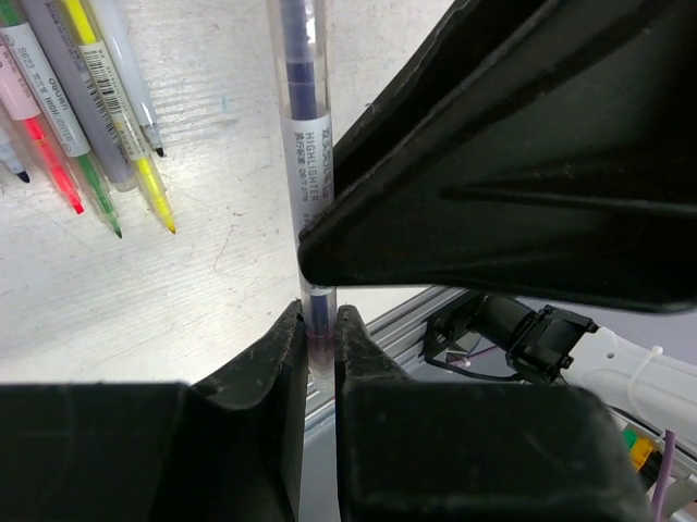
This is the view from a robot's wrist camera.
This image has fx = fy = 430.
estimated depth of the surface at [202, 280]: 25.8 cm
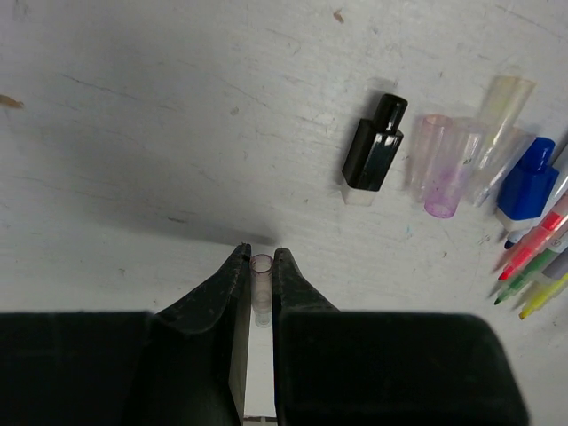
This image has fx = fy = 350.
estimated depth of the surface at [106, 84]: 10.9 cm
